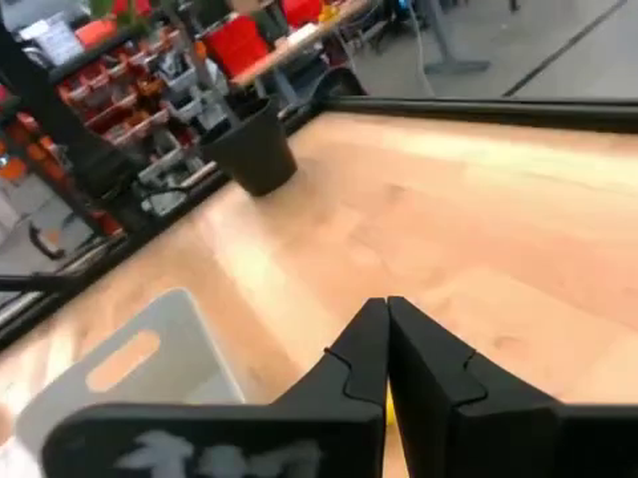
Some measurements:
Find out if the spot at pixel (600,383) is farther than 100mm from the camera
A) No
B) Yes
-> B) Yes
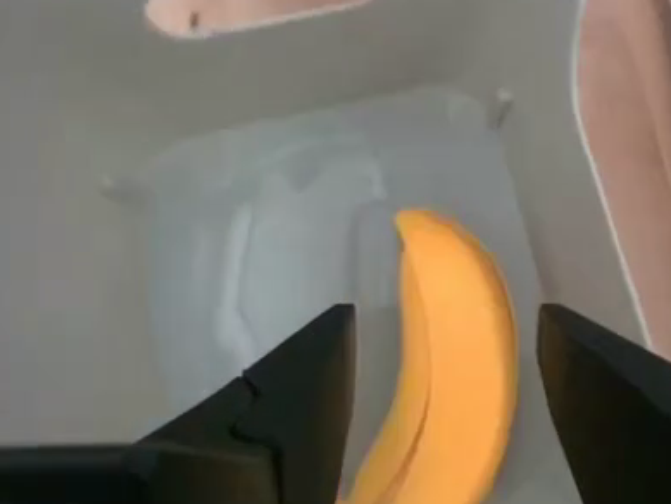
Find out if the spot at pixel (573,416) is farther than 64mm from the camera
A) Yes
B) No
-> A) Yes
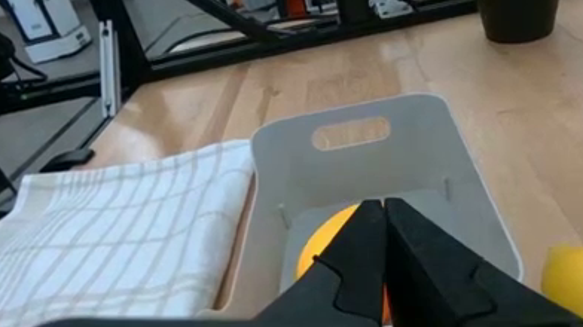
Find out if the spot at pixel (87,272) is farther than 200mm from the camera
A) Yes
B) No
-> A) Yes
